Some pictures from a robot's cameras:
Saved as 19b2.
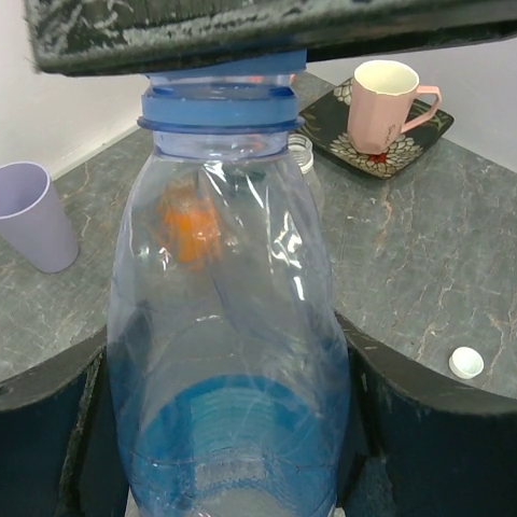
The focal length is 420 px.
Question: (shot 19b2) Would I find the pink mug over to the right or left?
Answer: Right.

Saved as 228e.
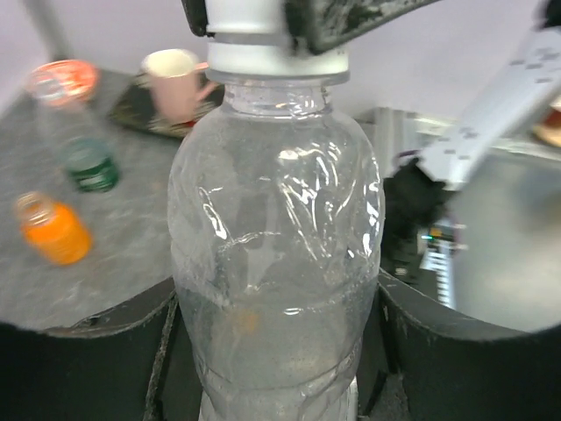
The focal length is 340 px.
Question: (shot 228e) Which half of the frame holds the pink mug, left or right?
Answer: Left.

